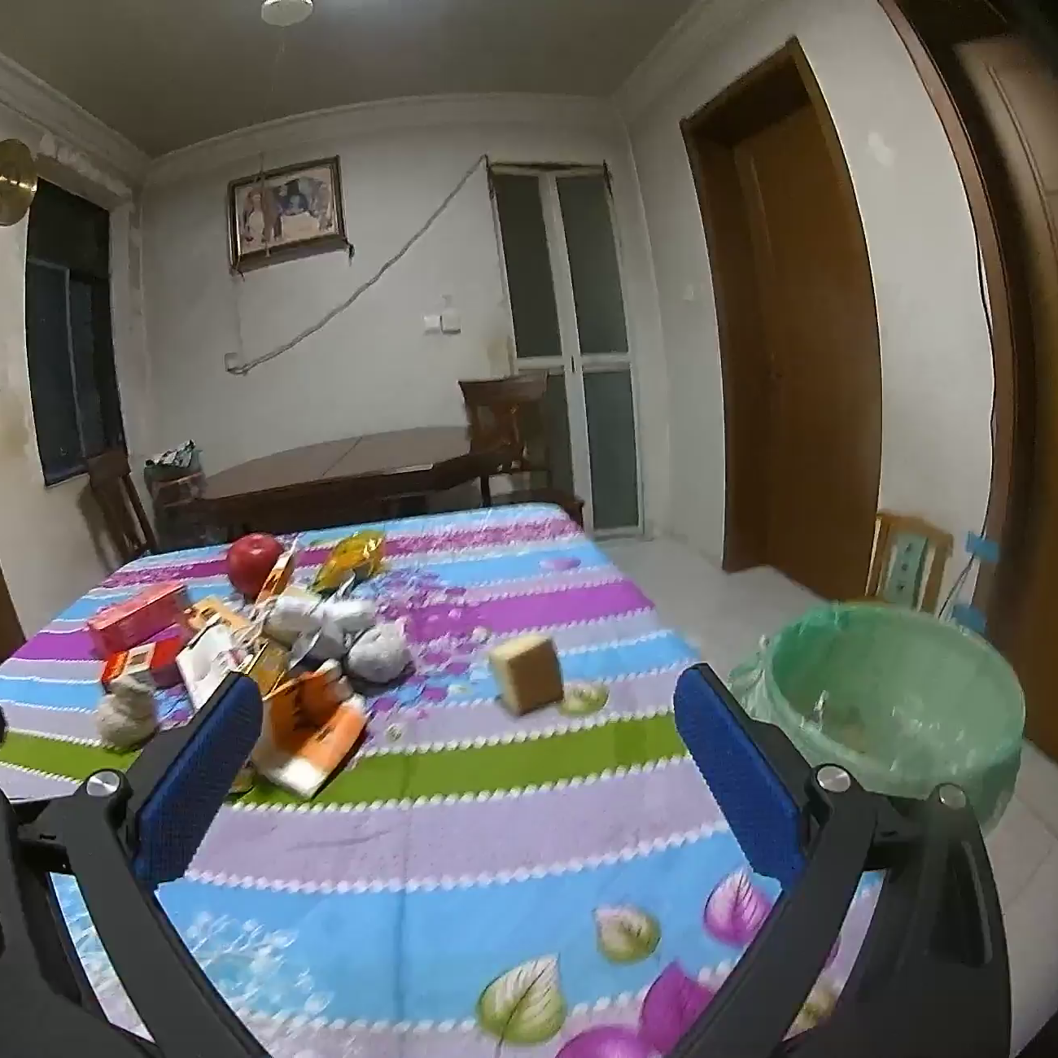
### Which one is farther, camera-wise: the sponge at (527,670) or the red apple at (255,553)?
The red apple.

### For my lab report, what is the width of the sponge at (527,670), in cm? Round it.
4 centimeters.

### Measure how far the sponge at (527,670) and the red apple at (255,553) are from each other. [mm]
380 millimeters.

